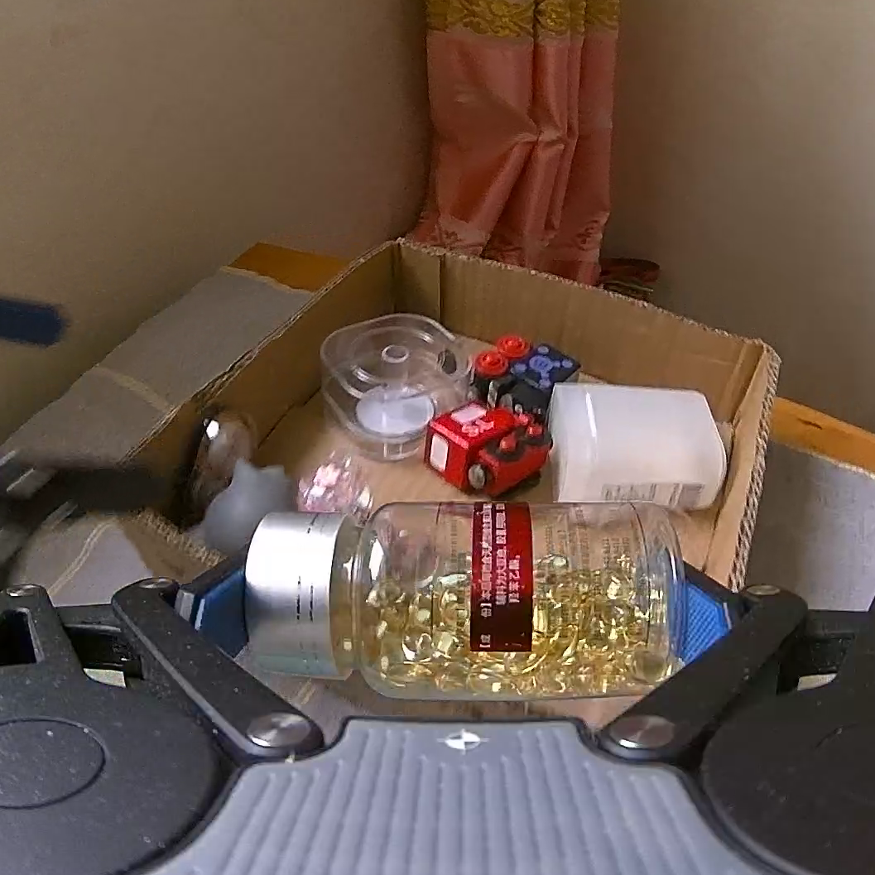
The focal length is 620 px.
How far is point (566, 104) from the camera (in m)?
0.67
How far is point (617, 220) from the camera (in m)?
1.05
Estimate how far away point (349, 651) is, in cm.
10.9
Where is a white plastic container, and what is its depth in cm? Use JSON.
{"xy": [623, 444], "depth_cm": 29.1}
